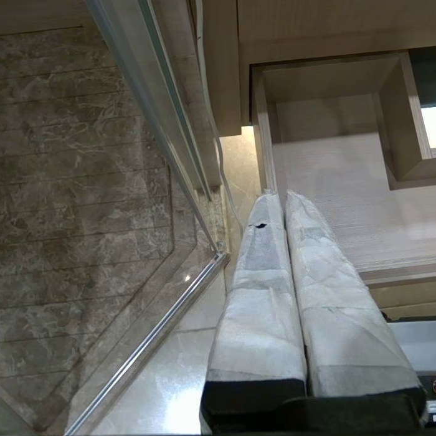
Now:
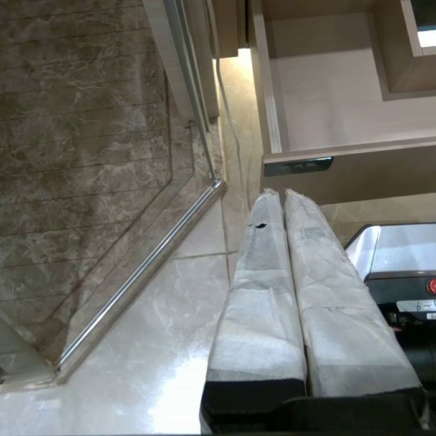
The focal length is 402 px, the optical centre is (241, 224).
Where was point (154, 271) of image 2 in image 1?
[156, 346]
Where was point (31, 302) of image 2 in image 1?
[32, 379]
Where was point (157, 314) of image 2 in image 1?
[160, 390]
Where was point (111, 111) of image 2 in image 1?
[112, 176]
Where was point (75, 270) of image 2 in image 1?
[76, 345]
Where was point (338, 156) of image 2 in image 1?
hidden
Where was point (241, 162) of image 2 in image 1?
[244, 230]
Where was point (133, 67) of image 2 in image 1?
[134, 129]
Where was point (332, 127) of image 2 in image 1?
[338, 217]
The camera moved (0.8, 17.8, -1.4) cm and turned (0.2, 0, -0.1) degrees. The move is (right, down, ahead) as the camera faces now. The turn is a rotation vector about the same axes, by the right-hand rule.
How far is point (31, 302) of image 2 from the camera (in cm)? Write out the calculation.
In image 1: (32, 379)
Lens distortion: small
With the camera's turn undone = (32, 379) rotated by (-0.2, 0, 0.1) degrees = (31, 380)
Shift in y = 380 − 302 = 78 px
Pixels from centre = 380 − 224 = 156 px
Depth = (focal length × move down − pixels from centre × move ahead) / shift = (402 × 17.8 − 156 × (-1.4)) / 78 = (7155.6 − (-218.4)) / 78 = 7374 / 78 = 94.5 cm
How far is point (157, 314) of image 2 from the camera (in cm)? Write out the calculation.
In image 1: (160, 390)
Lens distortion: small
With the camera's turn undone = (160, 390) rotated by (-0.2, 0, 0.1) degrees = (160, 392)
Shift in y = 392 − 314 = 78 px
Pixels from centre = 392 − 224 = 168 px
Depth = (focal length × move down − pixels from centre × move ahead) / shift = (402 × 17.8 − 168 × (-1.4)) / 78 = (7155.6 − (-235.2)) / 78 = 7390.8 / 78 = 94.8 cm
